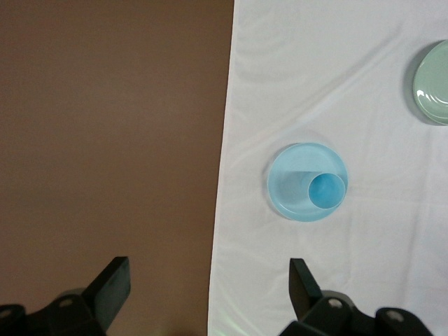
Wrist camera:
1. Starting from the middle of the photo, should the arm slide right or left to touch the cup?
right
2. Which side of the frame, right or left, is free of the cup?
left
